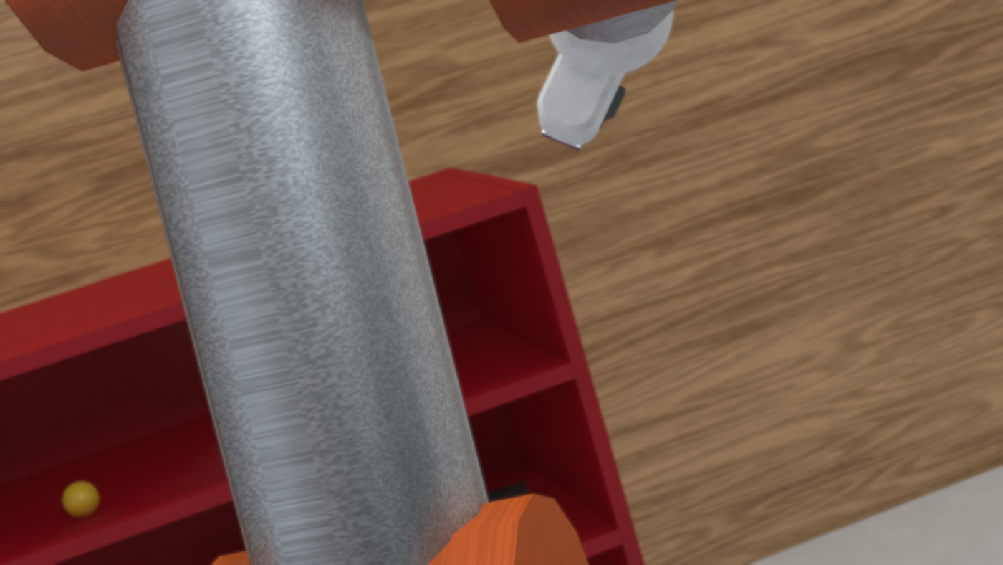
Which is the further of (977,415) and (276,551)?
(977,415)

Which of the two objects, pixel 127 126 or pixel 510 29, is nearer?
pixel 510 29

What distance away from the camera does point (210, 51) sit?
0.503 m

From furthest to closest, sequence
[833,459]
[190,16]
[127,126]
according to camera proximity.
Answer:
[833,459] → [127,126] → [190,16]

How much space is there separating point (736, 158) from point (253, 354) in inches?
91.55

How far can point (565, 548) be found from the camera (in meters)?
0.554

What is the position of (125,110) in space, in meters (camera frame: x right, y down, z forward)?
(-0.504, -0.230, 2.540)

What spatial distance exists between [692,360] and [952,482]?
19.09 inches

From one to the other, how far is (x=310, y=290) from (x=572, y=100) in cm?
41.5

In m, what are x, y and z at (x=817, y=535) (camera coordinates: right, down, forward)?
(0.482, 0.387, 2.895)

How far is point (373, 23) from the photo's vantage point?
2.620 meters

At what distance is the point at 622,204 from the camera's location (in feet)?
9.019

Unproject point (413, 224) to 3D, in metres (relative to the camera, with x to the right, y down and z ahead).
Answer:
(-0.025, -0.017, 0.536)

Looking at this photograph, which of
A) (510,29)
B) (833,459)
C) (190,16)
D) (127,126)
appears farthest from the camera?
(833,459)

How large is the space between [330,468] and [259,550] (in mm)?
36

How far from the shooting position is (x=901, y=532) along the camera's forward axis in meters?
2.820

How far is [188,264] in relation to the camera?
520 millimetres

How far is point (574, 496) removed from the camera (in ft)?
5.917

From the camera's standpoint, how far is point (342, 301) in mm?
509

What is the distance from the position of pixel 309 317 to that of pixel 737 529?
2412mm

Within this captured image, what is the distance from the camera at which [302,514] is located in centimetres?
51.3

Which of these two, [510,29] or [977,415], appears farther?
[977,415]
